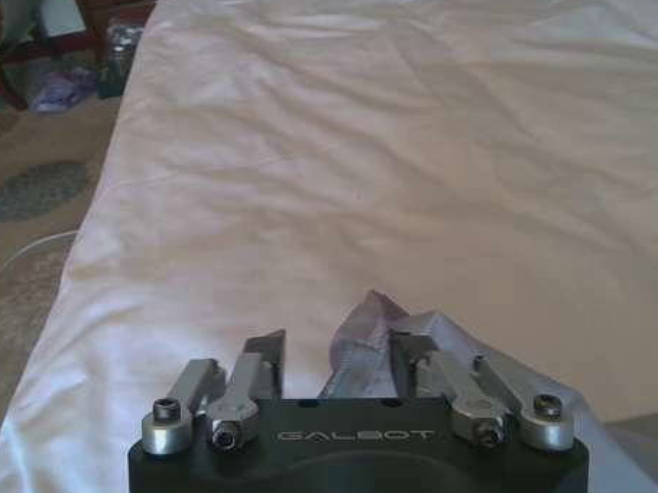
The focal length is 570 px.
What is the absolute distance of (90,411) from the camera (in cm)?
40.7

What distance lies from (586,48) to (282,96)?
1.397ft

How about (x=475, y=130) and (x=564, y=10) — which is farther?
(x=564, y=10)

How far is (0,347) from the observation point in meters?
1.360

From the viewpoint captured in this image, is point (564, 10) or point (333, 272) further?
point (564, 10)

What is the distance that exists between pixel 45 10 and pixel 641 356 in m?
3.367

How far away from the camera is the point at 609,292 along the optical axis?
434 mm

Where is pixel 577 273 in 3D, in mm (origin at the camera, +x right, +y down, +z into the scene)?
(192, 21, 449)

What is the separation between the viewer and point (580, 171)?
55.8 centimetres

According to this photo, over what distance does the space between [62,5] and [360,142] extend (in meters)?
2.971

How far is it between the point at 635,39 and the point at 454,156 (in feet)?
1.347

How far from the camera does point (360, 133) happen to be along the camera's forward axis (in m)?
0.660

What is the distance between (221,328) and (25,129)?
2.305 m

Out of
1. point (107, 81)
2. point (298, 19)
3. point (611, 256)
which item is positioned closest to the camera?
point (611, 256)

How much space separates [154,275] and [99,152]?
1.763 m

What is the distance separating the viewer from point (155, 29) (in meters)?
1.067

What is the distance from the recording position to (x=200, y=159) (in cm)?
65.7

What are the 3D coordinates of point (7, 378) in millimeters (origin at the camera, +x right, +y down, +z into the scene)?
(-730, 299, 1276)

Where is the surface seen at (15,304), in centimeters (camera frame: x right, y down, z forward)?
(-83.0, 15.3, 147.7)

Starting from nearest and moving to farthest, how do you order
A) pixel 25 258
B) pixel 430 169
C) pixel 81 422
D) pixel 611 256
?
pixel 81 422 → pixel 611 256 → pixel 430 169 → pixel 25 258

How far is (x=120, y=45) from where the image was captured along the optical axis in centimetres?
259.0

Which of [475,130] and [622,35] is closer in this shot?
[475,130]

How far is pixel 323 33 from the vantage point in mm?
951
